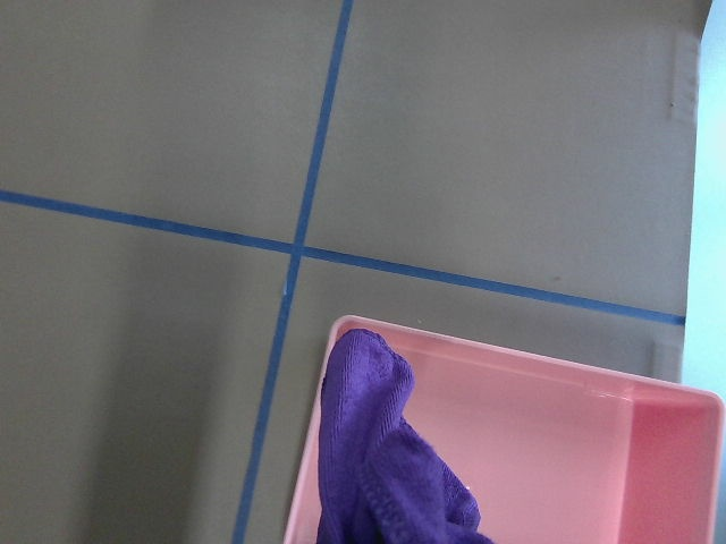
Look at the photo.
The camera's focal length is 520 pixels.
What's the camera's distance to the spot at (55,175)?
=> About 478 millimetres from the camera.
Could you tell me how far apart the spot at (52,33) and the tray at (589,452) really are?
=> My estimate is 650 millimetres.
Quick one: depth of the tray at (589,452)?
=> About 499 millimetres.
